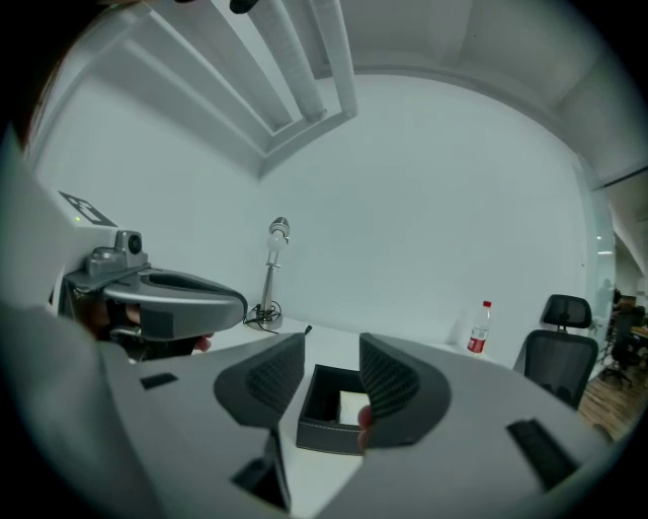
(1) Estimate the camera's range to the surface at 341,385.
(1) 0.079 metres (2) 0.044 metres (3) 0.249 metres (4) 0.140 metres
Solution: (3)
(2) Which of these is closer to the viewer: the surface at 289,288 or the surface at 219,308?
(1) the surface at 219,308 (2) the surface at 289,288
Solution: (1)
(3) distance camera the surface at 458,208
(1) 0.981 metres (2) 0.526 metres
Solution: (2)
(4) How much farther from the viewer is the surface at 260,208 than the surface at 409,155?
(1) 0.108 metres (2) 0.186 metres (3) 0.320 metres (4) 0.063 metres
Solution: (2)
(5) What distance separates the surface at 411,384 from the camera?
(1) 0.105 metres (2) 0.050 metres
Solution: (2)
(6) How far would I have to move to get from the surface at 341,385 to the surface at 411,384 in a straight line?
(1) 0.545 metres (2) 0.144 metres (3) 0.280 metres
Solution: (3)
